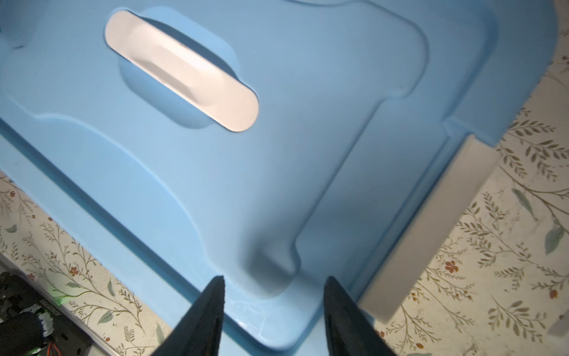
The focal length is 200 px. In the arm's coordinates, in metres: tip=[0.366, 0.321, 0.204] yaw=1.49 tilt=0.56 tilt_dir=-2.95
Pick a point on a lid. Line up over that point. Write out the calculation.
Lid: pixel (308, 154)
Going straight down, the gripper lands at: (276, 274)
Error right in the picture ≈ 0.018 m
Error up in the picture ≈ 0.061 m
Picture right, in the arm's axes = (cos(yaw), sin(yaw)) = (cos(1.49), sin(1.49)) = (0.081, 0.997)
Picture up, in the arm's axes = (-sin(yaw), cos(yaw)) = (-0.997, 0.081)
Move = error right * picture right + error up * picture up = 0.018 * (0.081, 0.997) + 0.061 * (-0.997, 0.081) = (-0.059, 0.023) m
New position = tip + move = (0.366, 0.321) + (-0.059, 0.023) = (0.307, 0.344) m
Distance to move = sqrt((-0.059)^2 + 0.023^2) = 0.063 m
Already lined up (within 0.02 m)? 0.063 >= 0.02, so no
